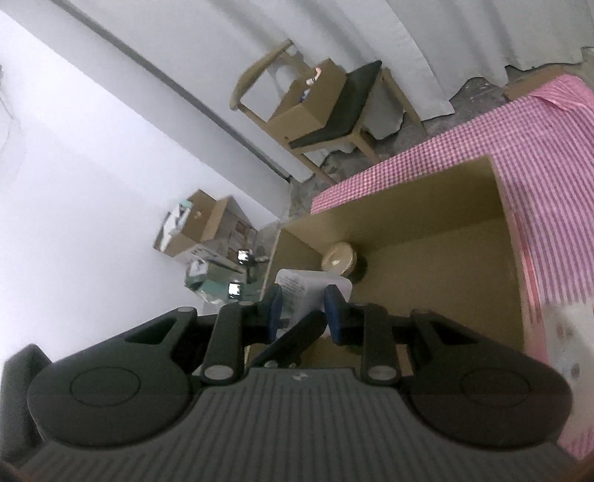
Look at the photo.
How far from the camera would you say the surface at (211, 284) is? (Unit: centimeters)
153 cm

Can you tell me which is farther away, the surface at (534, 272) or the surface at (348, 42)?
the surface at (348, 42)

How far is the surface at (141, 71) from where the picture was taken? (Unit: centimeters)
116 cm

How far from the surface at (141, 71) is the surface at (534, 272)? (Unit: centimeters)
173 cm

Distance from camera: which is greater, the surface at (296, 100) or the surface at (158, 303)?
the surface at (158, 303)

